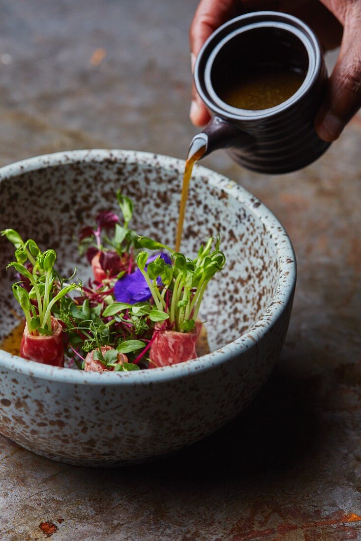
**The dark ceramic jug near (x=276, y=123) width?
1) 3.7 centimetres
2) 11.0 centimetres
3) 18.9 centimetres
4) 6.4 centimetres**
4

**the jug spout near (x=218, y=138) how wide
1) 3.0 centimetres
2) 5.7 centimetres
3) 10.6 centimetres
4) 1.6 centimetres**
4

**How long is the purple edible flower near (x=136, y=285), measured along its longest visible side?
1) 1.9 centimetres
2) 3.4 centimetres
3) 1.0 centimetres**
2

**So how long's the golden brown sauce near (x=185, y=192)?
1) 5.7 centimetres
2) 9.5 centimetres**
1

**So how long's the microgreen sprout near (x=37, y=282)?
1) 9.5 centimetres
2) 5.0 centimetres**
2

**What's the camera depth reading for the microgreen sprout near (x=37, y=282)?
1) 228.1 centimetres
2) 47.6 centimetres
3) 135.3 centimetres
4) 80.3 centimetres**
2

